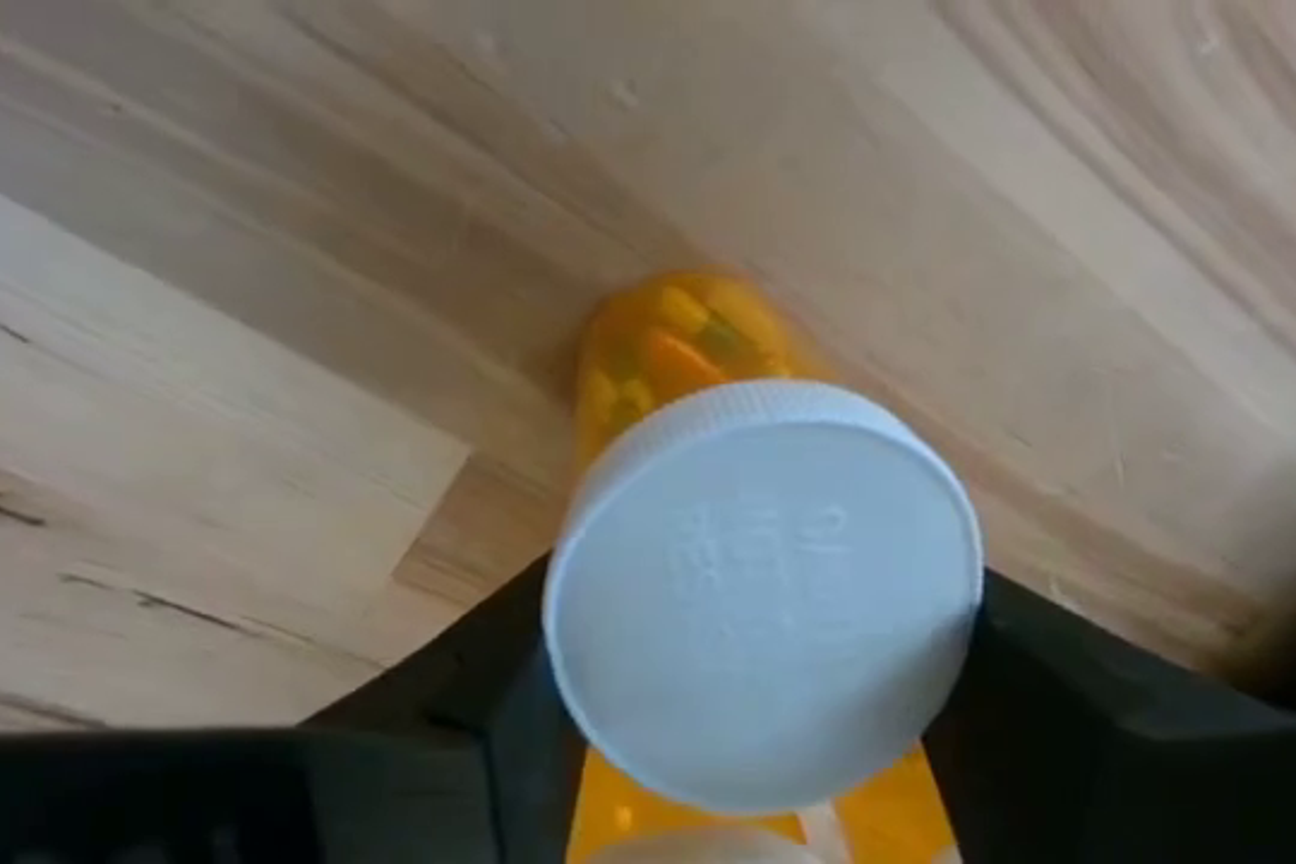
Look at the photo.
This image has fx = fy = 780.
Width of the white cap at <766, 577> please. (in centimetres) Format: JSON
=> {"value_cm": 4}
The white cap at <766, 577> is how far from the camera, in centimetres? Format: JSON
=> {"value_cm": 8}
